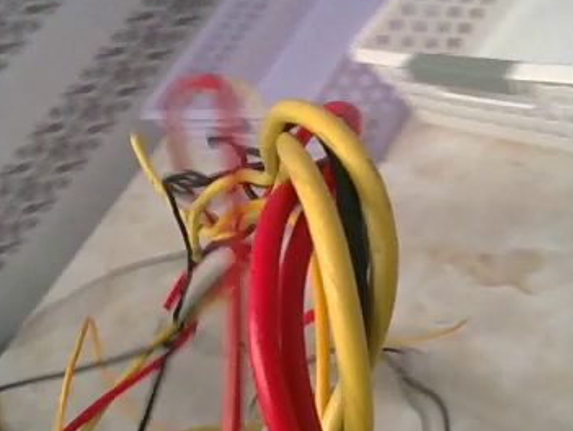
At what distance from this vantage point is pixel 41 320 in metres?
0.686

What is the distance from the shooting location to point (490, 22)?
0.479 meters

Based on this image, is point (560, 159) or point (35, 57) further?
point (35, 57)

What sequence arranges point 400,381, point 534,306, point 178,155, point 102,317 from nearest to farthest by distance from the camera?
1. point 534,306
2. point 400,381
3. point 102,317
4. point 178,155

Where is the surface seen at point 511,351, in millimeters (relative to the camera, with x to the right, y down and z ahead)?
(114, 69, 315)

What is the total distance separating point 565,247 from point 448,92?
114mm

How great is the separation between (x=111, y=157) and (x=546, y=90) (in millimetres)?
605

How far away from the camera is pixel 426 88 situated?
0.396m

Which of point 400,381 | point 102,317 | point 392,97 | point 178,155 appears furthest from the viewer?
point 178,155

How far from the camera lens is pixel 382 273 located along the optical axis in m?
0.073

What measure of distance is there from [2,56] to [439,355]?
23.63 inches

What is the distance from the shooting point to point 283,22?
27.49 inches

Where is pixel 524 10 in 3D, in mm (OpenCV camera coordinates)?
(178, -152, 473)

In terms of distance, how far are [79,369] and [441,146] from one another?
369mm

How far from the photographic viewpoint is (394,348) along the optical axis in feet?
1.192

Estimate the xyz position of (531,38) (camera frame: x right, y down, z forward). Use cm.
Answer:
(17.3, -12.5, 44.9)

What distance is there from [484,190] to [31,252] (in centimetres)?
56.5

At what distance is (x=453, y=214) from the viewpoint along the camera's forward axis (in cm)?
39.8

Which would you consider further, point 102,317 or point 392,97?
point 102,317

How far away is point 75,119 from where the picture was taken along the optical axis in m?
0.778

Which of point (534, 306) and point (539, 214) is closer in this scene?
point (534, 306)

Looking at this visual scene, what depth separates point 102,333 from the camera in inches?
23.16

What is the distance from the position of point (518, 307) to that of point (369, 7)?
39.8 cm
